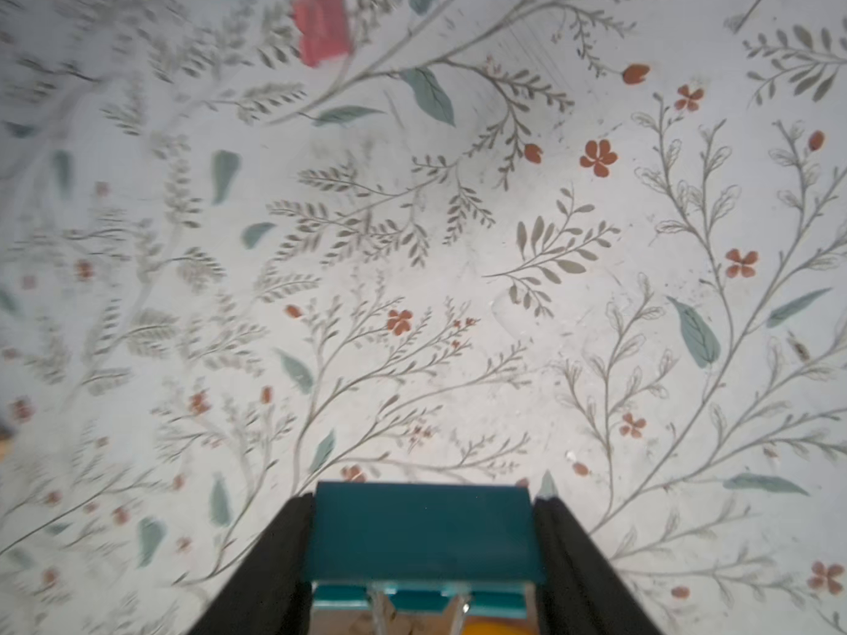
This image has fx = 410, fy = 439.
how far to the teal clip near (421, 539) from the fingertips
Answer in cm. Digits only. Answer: 1.0
